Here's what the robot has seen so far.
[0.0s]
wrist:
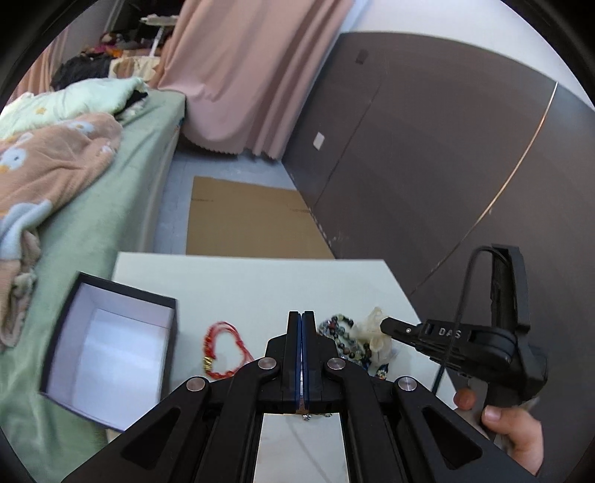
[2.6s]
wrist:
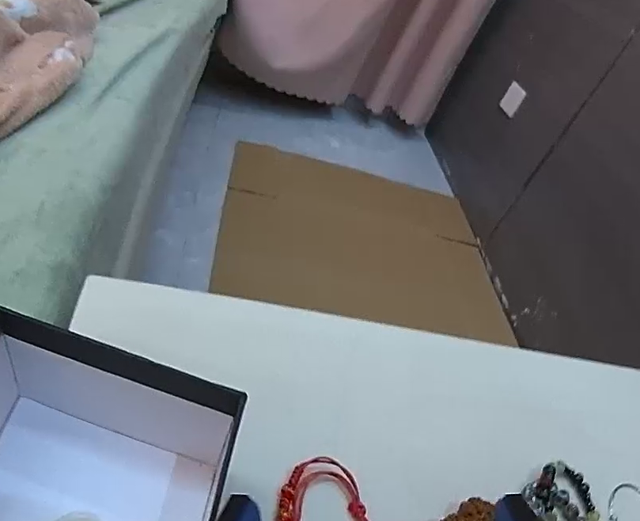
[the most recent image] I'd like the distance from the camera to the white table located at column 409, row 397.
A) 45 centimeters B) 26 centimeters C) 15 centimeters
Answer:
B
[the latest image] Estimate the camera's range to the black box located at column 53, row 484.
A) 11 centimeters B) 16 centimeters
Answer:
B
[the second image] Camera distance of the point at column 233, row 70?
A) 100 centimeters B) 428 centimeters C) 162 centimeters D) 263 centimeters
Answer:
C
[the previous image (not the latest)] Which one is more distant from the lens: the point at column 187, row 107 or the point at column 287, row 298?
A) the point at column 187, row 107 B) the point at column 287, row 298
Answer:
A
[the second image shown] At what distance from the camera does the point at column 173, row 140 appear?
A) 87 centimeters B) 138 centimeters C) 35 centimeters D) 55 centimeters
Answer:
A
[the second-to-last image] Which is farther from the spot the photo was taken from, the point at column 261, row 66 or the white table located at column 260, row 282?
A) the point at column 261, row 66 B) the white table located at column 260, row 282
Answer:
A
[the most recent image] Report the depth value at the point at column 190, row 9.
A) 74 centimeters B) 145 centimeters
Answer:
A
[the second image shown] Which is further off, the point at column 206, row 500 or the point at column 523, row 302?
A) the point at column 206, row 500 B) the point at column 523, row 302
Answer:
B
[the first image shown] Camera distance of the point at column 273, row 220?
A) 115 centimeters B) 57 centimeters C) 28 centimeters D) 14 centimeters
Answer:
A
